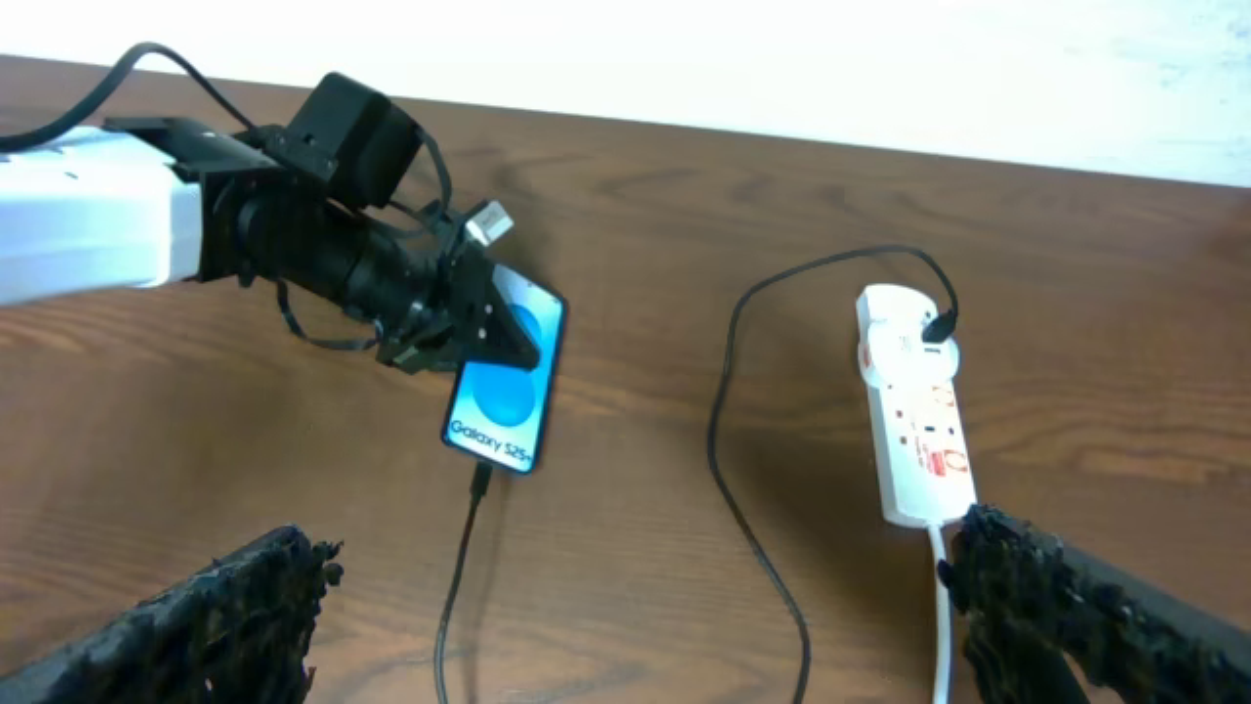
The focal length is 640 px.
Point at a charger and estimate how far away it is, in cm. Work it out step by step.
Position in the image: (905, 354)
Edge pixels: (873, 428), (958, 414)
Apparent span = sqrt((958 - 873)**2 + (428 - 414)**2) = 86 px
Actual span ~ 6.6 cm
Depth = focal length * actual span / apparent span = 640 * 6.6 / 86 = 49.1 cm
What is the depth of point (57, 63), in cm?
69.1
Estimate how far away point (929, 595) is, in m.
0.44
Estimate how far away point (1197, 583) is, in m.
0.45
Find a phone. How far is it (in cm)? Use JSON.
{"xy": [501, 394], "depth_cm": 46.9}
